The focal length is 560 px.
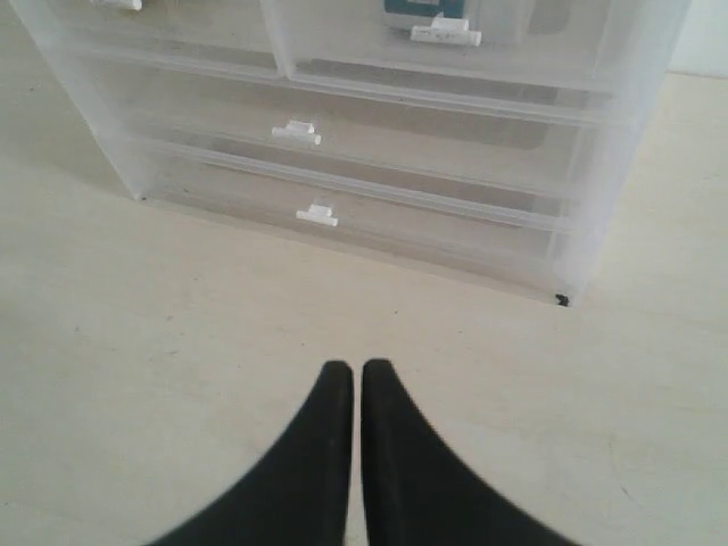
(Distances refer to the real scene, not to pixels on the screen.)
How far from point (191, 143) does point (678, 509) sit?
0.359 meters

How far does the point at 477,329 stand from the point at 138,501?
0.743ft

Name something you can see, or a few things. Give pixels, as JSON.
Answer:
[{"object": "bottle", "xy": [427, 10]}]

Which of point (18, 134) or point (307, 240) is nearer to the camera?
point (307, 240)

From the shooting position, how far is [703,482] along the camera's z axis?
29.4 cm

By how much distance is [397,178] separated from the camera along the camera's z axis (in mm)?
351

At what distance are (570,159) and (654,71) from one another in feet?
0.212

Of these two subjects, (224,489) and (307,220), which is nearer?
(224,489)

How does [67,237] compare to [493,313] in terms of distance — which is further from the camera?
[67,237]

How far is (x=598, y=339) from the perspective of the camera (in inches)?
13.78

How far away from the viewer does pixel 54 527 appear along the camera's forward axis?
0.320 m

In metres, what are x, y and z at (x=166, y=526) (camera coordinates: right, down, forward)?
(-0.108, 0.153, 0.313)

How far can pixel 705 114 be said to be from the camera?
1.499 feet

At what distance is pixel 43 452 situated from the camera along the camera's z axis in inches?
13.74

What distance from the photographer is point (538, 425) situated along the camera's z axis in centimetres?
32.2

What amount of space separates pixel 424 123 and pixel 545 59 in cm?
7.7

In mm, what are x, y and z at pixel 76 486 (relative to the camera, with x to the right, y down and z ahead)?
(-167, 140, 333)

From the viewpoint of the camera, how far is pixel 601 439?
0.313m
